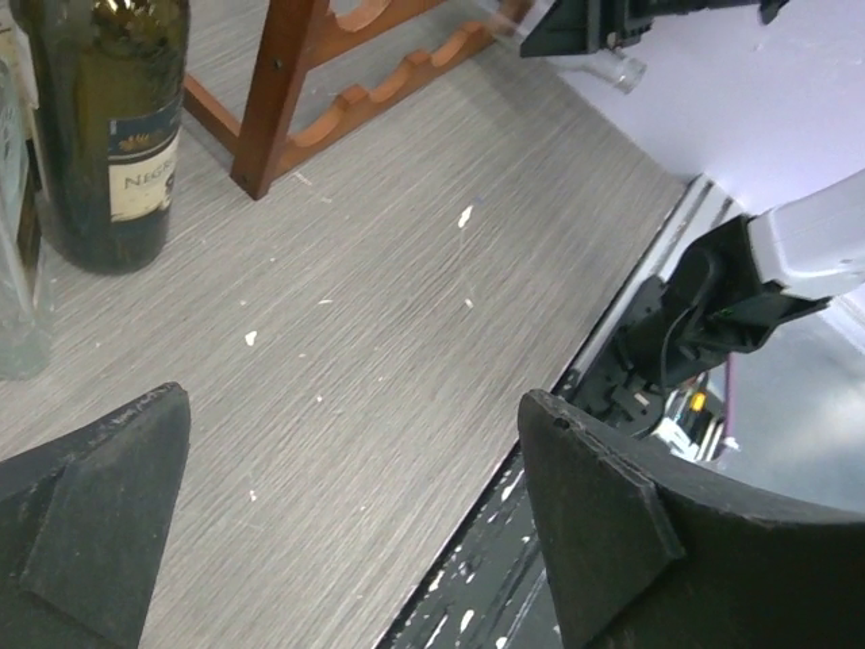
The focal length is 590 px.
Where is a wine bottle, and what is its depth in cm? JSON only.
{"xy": [110, 46], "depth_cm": 24.3}
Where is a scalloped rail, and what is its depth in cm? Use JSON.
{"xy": [360, 104], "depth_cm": 49.1}
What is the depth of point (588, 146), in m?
0.640
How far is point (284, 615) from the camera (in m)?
0.337
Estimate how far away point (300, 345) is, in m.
0.415
